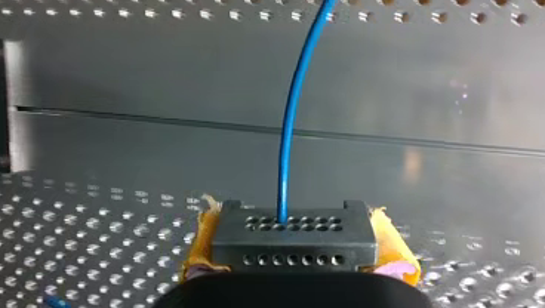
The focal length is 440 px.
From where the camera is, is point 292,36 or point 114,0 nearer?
point 292,36

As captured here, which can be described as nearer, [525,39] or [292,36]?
[525,39]

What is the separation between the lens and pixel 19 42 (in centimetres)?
33.5

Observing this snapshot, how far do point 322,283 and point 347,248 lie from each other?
3.2cm

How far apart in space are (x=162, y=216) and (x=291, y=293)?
0.25 meters

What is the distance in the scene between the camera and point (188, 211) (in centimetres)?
30.8

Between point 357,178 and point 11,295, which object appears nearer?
point 357,178

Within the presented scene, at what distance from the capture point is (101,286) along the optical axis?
0.34 metres

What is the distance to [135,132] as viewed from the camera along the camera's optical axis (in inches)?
12.36

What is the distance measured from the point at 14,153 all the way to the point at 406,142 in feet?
0.94

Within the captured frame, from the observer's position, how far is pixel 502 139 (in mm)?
242

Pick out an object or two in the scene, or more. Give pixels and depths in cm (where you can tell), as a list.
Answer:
- blue cable (292, 110)
- grey connector block (293, 228): 12.1 cm

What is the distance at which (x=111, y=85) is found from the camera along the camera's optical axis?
31.5cm

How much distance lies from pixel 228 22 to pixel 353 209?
19.0 centimetres

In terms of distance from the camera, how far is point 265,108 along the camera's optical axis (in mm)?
283

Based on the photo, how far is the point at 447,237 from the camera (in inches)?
10.13

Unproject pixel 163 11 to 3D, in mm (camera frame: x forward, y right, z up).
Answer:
(297, -71, 93)

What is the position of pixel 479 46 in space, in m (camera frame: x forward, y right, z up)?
(0.241, 0.112, 0.058)
